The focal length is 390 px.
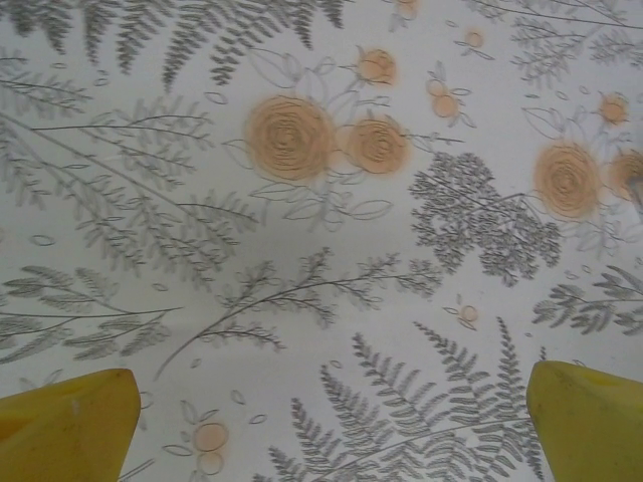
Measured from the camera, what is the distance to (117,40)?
0.16 metres

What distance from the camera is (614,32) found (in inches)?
8.76

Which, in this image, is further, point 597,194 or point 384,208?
point 597,194

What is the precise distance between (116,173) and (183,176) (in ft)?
0.09

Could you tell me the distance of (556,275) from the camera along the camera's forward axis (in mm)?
197

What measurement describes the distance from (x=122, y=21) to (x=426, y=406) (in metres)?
0.21

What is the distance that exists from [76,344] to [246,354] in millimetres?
65

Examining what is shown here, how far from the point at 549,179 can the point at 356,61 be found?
11.6 cm

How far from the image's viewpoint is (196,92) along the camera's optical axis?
169 mm

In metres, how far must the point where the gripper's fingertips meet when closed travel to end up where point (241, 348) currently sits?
0.08

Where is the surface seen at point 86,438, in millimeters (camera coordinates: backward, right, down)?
(-76, -47, 39)

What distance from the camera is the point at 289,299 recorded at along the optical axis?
0.551 feet

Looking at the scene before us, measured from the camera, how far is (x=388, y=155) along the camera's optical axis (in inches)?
7.27

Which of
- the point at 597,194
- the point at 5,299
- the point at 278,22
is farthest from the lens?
the point at 597,194

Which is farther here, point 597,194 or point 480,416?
point 597,194

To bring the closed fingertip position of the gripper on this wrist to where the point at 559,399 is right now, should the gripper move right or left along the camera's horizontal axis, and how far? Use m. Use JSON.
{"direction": "right", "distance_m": 0.048}

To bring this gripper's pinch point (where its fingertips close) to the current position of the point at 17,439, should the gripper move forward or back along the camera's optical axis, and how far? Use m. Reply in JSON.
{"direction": "back", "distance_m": 0.032}

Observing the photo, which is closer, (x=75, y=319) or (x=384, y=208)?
(x=75, y=319)

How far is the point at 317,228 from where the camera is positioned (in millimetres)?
174

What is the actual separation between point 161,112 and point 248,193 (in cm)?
5.0

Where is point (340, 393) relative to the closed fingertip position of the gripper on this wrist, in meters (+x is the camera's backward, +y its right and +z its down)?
(-0.074, 0.005, 0.031)

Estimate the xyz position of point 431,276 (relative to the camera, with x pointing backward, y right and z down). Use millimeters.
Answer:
(-183, 50, 16)

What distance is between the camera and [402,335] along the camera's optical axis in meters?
0.18

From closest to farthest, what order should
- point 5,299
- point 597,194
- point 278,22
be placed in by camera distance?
1. point 5,299
2. point 278,22
3. point 597,194

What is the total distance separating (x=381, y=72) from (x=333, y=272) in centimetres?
9.9

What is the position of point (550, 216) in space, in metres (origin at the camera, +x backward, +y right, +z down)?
(-0.200, 0.116, -0.013)

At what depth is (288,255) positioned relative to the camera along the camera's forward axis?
17.0 centimetres
